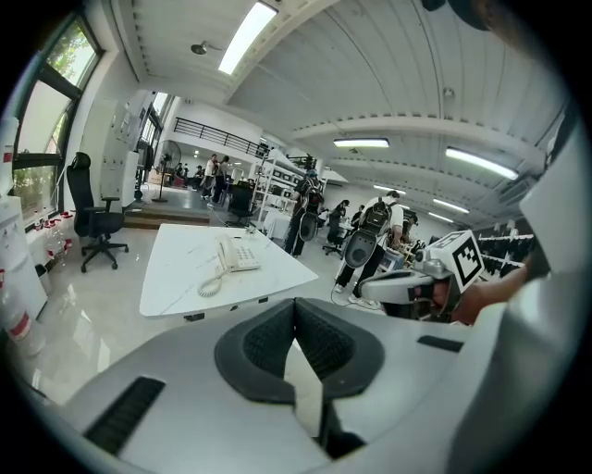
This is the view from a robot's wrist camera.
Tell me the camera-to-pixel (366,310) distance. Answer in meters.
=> Pixel (366,310) sits about 1.7 metres away.
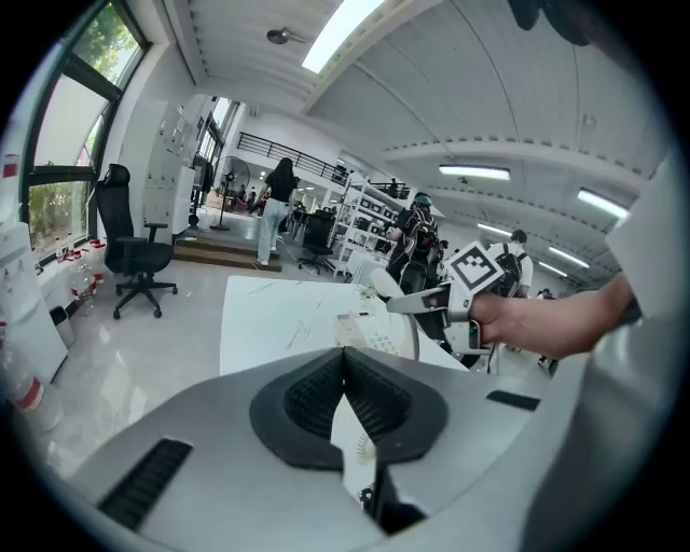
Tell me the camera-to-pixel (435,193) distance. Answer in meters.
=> Pixel (435,193) sits about 4.1 metres away.
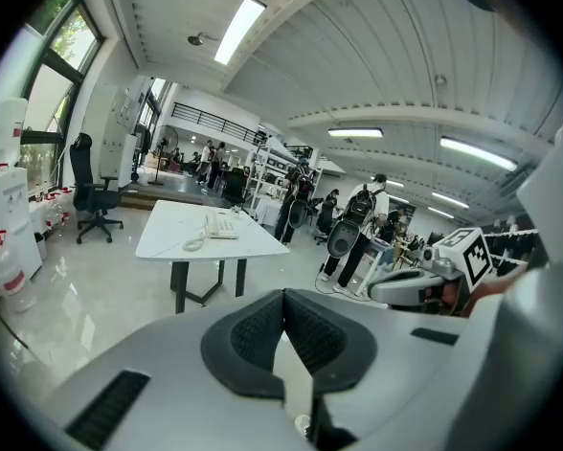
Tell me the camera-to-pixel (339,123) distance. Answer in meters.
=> Pixel (339,123) sits about 2.7 metres away.
